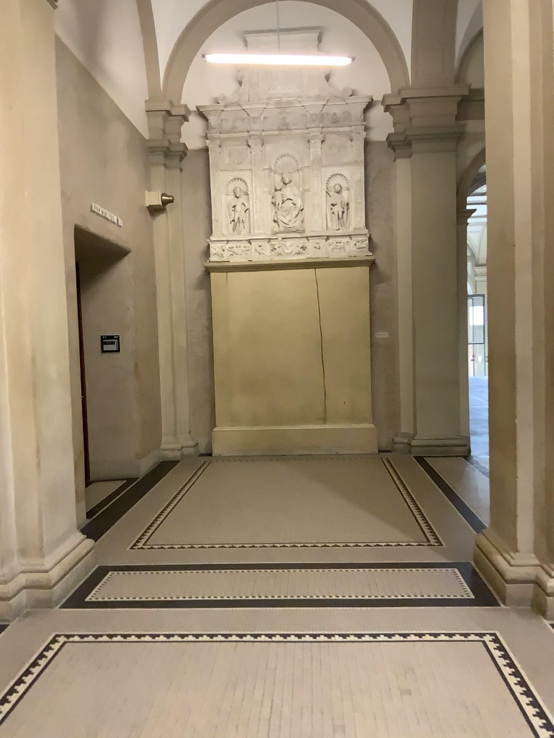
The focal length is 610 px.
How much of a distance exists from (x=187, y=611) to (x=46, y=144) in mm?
3101

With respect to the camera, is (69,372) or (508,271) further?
(69,372)

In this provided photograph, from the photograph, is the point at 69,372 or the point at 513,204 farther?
the point at 69,372

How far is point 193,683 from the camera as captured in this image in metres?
2.89

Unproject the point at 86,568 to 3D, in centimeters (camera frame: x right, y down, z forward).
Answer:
(-131, 143, 425)

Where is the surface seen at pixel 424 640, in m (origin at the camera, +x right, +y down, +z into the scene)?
(0.78, 1.46, 3.22)

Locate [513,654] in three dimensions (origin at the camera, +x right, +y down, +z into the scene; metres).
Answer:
(1.18, 1.46, 3.06)

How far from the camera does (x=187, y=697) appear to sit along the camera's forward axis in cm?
278

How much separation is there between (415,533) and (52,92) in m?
4.15

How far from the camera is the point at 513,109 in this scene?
3.57 m

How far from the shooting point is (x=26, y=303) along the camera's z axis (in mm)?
3820

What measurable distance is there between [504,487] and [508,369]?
731 mm

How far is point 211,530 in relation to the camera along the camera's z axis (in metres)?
5.00

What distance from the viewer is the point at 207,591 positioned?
394cm

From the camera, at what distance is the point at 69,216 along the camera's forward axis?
4.29 metres

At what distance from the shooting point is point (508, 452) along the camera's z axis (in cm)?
374

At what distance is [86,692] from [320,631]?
4.03ft

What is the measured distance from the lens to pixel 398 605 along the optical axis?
3646 millimetres

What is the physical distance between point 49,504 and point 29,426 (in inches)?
22.4

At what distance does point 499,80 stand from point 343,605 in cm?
328
